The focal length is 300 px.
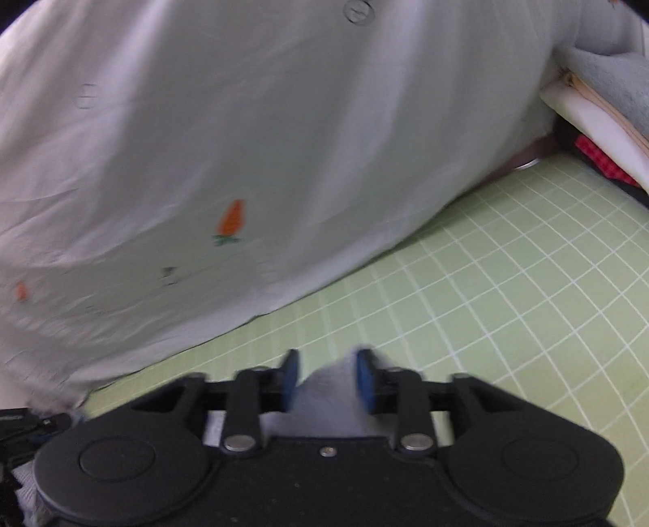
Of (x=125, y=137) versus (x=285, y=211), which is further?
(x=285, y=211)

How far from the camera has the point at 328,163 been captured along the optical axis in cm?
31.3

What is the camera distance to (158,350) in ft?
1.616

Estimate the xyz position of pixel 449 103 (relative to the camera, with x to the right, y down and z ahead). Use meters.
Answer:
(0.127, -0.194, 0.268)

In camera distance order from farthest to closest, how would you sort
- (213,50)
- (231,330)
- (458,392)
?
(231,330) → (213,50) → (458,392)

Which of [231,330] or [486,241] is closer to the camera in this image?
[486,241]

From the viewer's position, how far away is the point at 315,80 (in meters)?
0.246

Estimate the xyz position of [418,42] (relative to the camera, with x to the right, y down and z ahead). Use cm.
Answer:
(8.5, -23.6, 21.7)

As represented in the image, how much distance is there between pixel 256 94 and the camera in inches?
9.60

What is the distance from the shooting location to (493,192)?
1.307ft

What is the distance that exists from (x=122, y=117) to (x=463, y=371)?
0.418m

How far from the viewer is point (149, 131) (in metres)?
0.237

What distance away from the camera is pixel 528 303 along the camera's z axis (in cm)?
26.1

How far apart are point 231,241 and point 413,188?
23.7 cm

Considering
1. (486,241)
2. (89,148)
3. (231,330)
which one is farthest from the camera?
(231,330)

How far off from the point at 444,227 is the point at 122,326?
22.48 inches

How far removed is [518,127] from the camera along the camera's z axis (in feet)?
1.070

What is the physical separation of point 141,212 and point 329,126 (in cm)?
23.7

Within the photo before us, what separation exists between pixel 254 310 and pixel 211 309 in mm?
79

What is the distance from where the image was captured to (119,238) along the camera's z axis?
1.032 ft

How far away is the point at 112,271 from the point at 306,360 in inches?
12.07

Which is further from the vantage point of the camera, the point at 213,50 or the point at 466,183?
the point at 466,183

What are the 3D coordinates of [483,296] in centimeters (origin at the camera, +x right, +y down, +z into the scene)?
(16.2, 1.5, 29.4)
